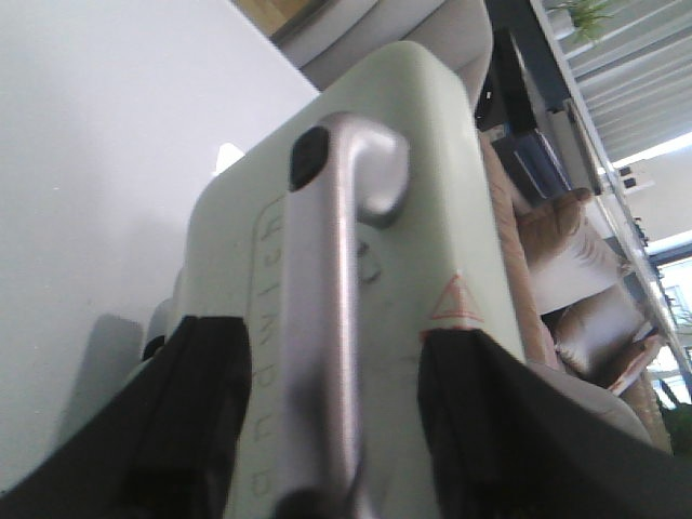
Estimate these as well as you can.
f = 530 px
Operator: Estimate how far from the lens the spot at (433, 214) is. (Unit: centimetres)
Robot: 16.4 cm
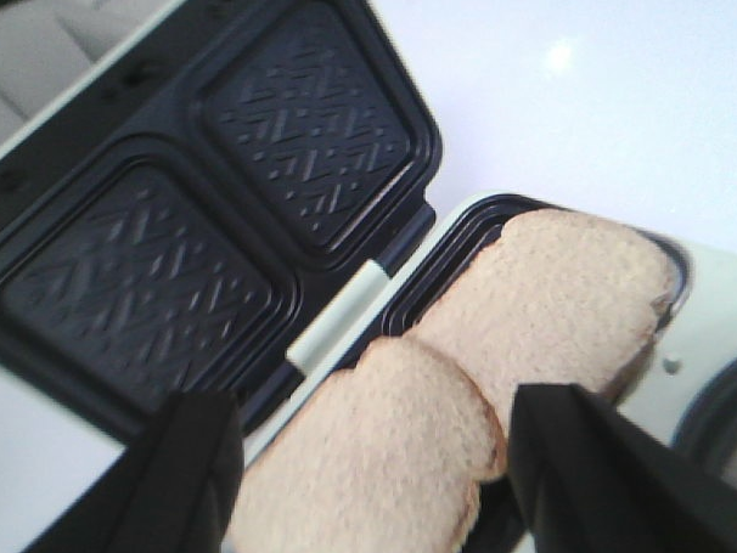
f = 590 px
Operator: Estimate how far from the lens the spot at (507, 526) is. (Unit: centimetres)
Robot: 24.7 cm
